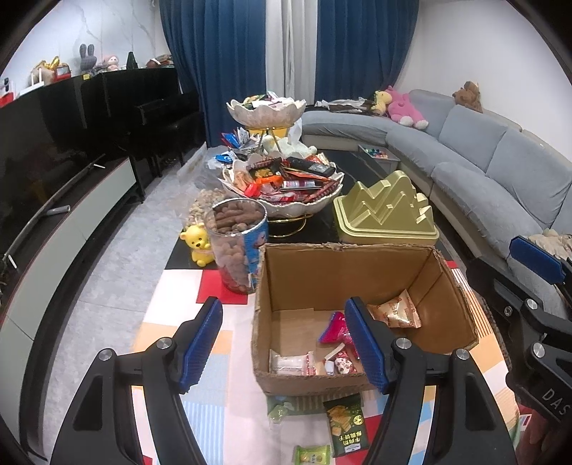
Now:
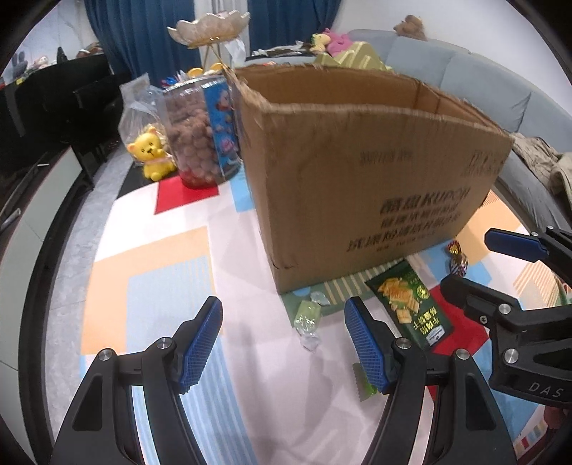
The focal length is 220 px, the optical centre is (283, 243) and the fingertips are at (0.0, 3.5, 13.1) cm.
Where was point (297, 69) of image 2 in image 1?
[316, 249]
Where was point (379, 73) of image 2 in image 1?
[391, 246]
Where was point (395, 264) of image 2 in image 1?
[351, 394]
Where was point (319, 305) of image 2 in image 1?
[286, 409]
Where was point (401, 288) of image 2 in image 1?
[343, 414]
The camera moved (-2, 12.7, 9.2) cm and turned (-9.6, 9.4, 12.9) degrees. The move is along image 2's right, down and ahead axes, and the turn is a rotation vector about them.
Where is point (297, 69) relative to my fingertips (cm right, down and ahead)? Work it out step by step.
In image 1: (316, 249)
Lens distortion: too large to triangulate
Depth by eye: about 16.1 cm
Right of the camera: about 1.3 cm
Down from the camera: about -16.4 cm
Offset = (right, down, depth) - fingertips = (1.3, -16.4, 16.1) - (0.0, 3.5, 13.1) = (1.3, -19.9, 3.0) cm
Between the fingers? no
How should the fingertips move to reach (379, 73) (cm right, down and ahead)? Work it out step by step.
In image 1: (391, 246)
Lens distortion: too large to triangulate
Depth by eye: about 17.3 cm
Right of the camera: about 10.7 cm
Down from the camera: about -18.9 cm
Offset = (right, down, depth) - fingertips = (10.7, -18.9, 17.3) - (0.0, 3.5, 13.1) = (10.7, -22.4, 4.2) cm
Between the fingers? no
